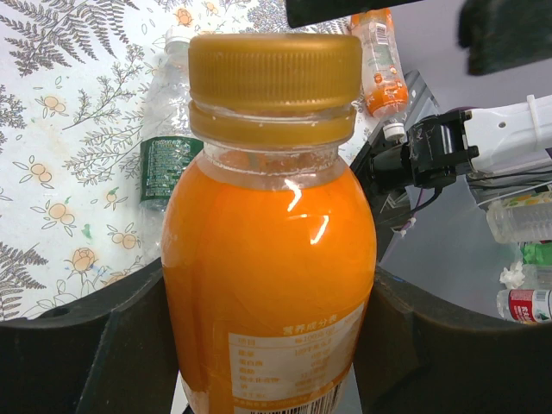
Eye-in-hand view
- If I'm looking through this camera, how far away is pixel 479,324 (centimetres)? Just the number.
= 6.8
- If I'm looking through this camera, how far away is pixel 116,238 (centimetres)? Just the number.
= 29.4
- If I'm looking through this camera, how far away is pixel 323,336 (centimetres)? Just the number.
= 8.4
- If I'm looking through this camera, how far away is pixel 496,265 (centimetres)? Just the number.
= 72.4
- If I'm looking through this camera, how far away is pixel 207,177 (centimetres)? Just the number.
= 8.2
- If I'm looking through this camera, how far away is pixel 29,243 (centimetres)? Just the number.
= 25.6
